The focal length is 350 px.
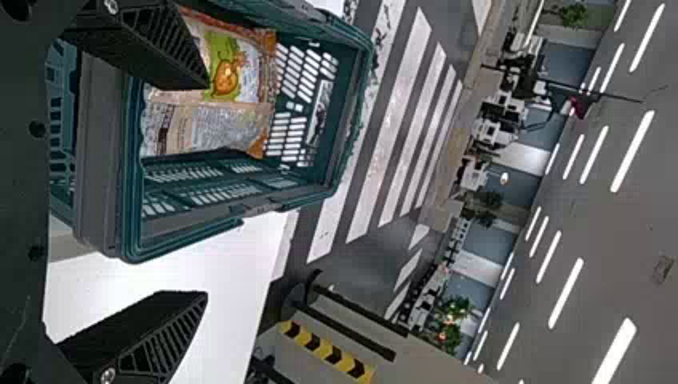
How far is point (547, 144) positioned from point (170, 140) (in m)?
15.725

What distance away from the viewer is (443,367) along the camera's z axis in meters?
2.778

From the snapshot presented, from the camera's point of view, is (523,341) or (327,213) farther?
(523,341)

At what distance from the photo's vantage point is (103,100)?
0.206m

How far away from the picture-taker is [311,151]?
0.477 metres

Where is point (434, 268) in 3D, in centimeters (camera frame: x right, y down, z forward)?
(355.8, 291.4, 1299.3)

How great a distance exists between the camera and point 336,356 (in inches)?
101.10

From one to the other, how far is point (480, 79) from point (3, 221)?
268.44 inches

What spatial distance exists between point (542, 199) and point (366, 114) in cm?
1112.7

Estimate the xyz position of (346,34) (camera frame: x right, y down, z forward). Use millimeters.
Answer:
(8, -170, 377)

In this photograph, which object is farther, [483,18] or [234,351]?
[483,18]

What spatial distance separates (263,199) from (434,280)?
464.66 inches

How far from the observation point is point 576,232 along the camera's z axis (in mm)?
6390

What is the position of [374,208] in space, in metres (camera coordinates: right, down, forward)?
(0.402, 0.207, 3.910)

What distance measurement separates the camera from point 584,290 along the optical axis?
15.950 ft

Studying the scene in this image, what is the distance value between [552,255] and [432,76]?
5.684 m

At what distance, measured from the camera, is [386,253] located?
5.225 metres

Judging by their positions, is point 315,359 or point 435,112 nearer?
point 315,359

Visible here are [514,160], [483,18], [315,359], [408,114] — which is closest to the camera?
[315,359]

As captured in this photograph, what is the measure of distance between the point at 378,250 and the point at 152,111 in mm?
4531

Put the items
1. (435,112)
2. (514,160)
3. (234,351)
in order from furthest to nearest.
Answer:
(514,160), (435,112), (234,351)

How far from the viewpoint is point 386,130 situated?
3314 millimetres

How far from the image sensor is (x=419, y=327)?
31.037 ft
